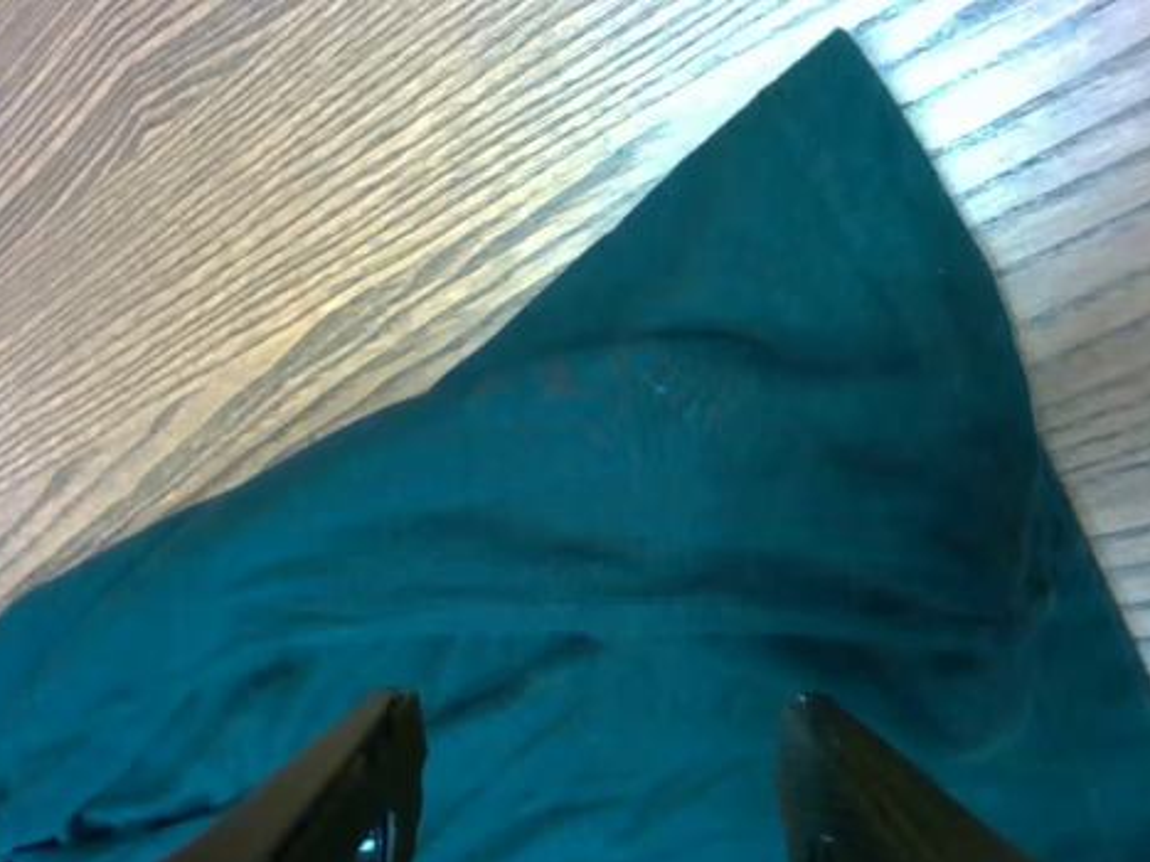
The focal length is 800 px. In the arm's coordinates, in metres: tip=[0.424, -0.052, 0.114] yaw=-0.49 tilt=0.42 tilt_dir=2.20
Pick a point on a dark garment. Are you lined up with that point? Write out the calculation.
Dark garment: at (710, 508)
Where the gripper would land: (774, 472)
Error right in the image ≈ -0.016 m
Error up in the image ≈ -0.012 m
Image right, in the arm's axes = (cos(yaw), sin(yaw)) = (cos(-0.49), sin(-0.49)) = (0.882, -0.471)
Image up, in the arm's axes = (-sin(yaw), cos(yaw)) = (0.471, 0.882)
Move = error right × image right + error up × image up = -0.016 × (0.882, -0.471) + (-0.012) × (0.471, 0.882) = (-0.020, -0.003) m
New position = tip + move = (0.424, -0.052) + (-0.020, -0.003) = (0.404, -0.055) m
Length of the move = √((-0.020)² + (-0.003)²) = 0.02022 m
Lined up (within 0.02 m)? 0.02022 ≥ 0.02, so no
